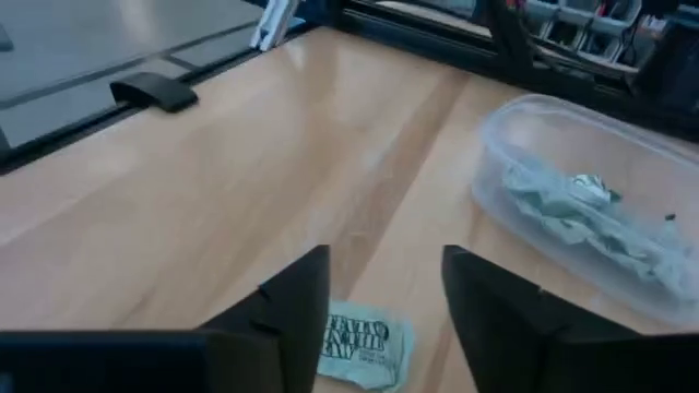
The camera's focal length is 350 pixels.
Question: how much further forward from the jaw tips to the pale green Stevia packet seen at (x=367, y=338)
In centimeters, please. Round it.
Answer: approximately 2 cm

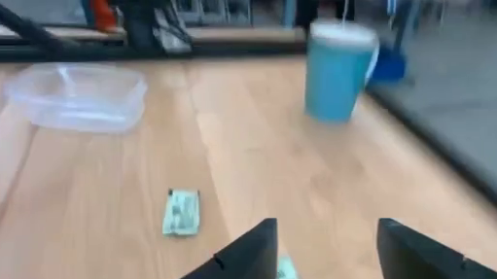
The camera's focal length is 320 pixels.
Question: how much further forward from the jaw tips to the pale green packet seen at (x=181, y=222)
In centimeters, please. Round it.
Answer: approximately 17 cm

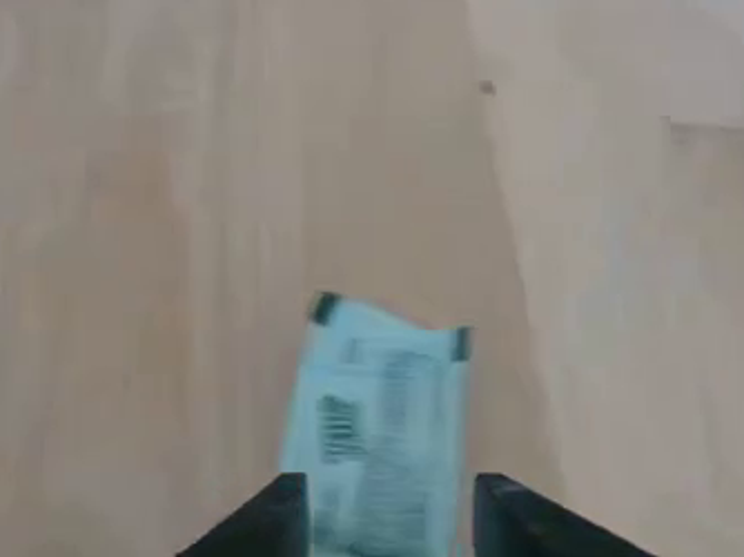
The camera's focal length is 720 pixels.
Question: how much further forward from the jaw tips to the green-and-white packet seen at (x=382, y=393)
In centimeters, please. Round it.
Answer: approximately 3 cm

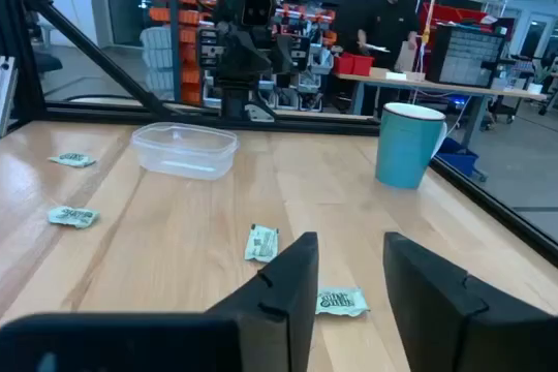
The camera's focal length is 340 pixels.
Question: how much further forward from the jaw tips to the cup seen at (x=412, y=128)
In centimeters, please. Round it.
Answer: approximately 39 cm

